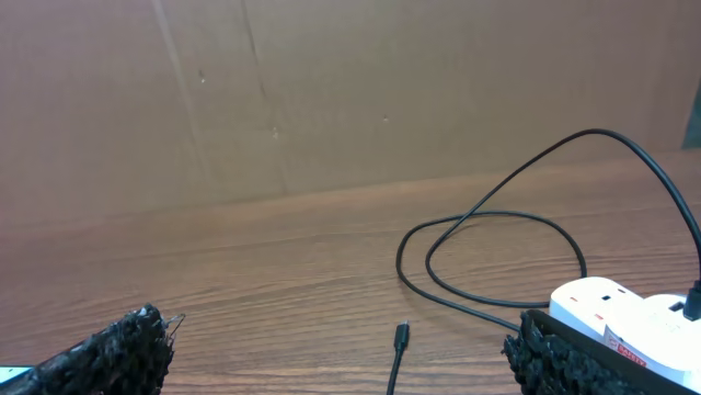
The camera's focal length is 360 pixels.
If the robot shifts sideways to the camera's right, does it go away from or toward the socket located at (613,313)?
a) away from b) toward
b
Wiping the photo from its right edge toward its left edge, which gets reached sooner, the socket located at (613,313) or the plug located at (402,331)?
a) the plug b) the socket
b
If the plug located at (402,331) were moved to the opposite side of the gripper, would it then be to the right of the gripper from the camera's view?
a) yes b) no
b
